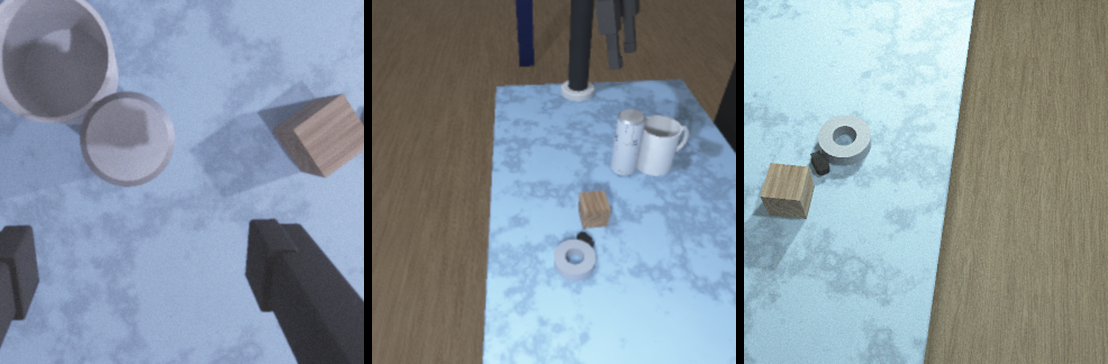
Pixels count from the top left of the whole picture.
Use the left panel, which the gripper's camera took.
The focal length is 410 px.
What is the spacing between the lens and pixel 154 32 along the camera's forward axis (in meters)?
0.348

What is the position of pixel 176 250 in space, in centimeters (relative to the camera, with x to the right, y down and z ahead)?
(-0.5, 6.3, 37.4)

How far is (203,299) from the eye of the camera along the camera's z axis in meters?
0.383

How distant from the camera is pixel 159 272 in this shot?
0.374m

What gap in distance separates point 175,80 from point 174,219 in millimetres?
122

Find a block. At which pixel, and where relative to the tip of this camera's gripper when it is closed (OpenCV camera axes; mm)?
[324, 135], offset (122, -57, 205)

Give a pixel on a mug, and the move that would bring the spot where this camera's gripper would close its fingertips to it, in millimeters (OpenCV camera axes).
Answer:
(48, 57), offset (-99, -124, 212)

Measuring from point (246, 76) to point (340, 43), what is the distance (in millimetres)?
87

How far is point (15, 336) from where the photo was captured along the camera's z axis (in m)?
0.365

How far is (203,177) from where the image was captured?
36.8 cm

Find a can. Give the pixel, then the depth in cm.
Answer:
[126,138], 22.4 cm

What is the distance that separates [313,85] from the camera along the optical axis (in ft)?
1.215

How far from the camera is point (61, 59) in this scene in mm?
337

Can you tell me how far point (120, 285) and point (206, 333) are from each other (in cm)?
9.3

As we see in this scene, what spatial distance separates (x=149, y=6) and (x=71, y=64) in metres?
0.081

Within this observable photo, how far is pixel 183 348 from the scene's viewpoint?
1.268 ft

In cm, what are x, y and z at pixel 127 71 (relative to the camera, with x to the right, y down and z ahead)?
(-4.6, -9.4, 34.9)
